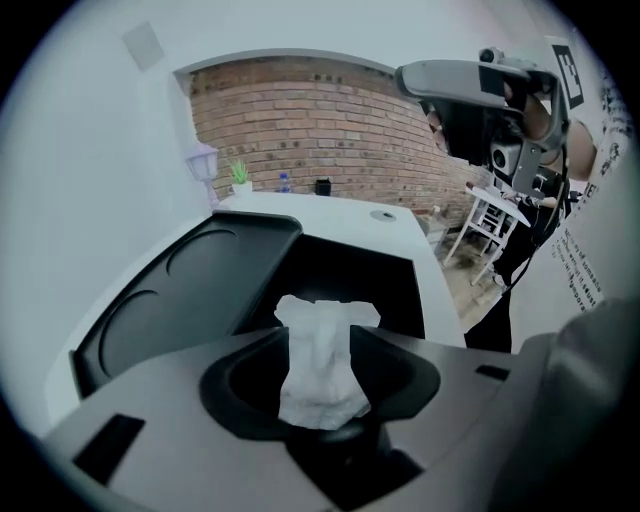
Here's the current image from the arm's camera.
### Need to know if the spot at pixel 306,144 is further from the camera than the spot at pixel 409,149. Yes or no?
No.

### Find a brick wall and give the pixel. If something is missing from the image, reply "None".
321,119

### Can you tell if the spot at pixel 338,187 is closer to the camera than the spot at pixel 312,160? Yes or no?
No.

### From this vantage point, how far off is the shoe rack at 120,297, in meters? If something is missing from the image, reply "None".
None

